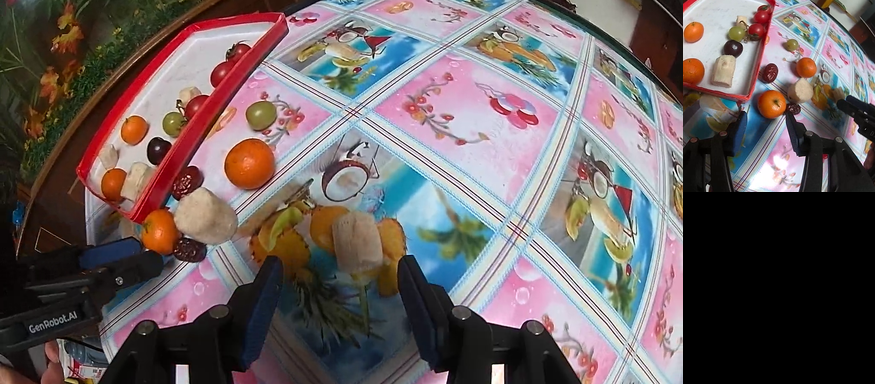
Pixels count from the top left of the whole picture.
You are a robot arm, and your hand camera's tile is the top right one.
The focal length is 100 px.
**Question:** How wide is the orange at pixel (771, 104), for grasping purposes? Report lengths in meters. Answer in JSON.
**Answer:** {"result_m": 0.033}

